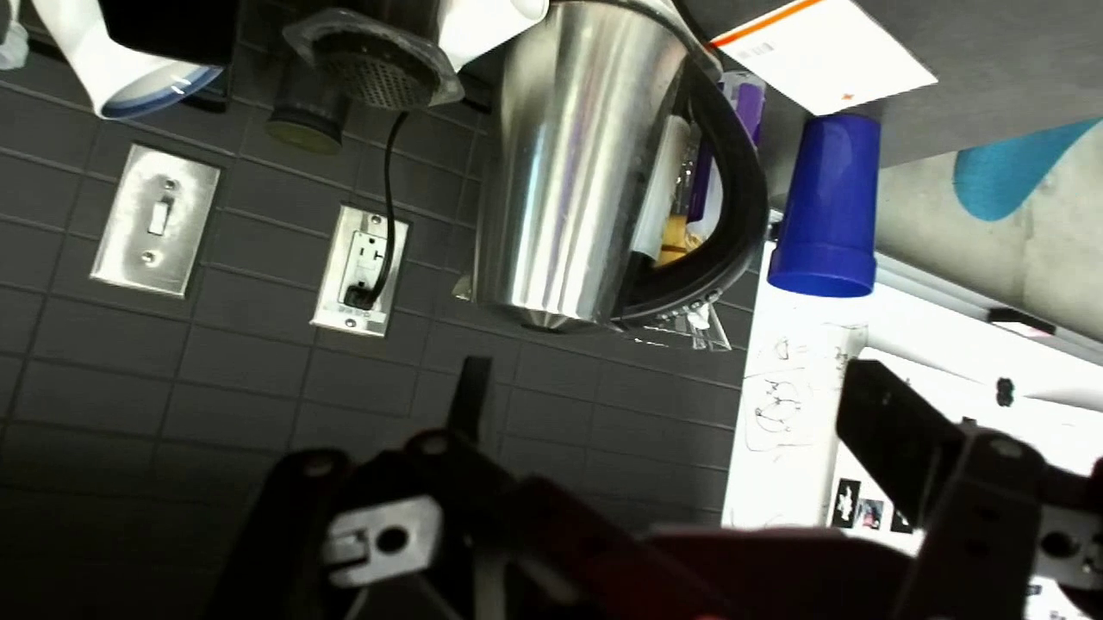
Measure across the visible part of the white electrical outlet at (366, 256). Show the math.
Actual span ≈ 11.2 cm
Edges: (347, 331), (377, 214)
Span in pixels = sqrt((377 - 347)^2 + (331 - 214)^2) = 121 px
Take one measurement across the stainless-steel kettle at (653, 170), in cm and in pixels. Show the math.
Actual span ≈ 20.0 cm
Edges: (487, 156), (763, 180)
Span in pixels = sqrt((763 - 487)^2 + (180 - 156)^2) = 277 px
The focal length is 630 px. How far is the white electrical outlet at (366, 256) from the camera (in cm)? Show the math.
Depth = focal length * actual span / span in pixels = 630 * 11.2 / 121 = 58.3 cm
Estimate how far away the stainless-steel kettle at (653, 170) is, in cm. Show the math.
Depth = focal length * actual span / span in pixels = 630 * 20.0 / 277 = 45.5 cm
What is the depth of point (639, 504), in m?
0.71
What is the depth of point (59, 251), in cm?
47.7
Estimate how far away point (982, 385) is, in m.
1.17
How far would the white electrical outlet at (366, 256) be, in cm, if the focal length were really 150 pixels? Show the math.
Depth = focal length * actual span / span in pixels = 150 * 11.2 / 121 = 13.9 cm
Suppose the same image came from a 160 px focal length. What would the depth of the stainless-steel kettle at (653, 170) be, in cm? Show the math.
Depth = focal length * actual span / span in pixels = 160 * 20.0 / 277 = 11.6 cm
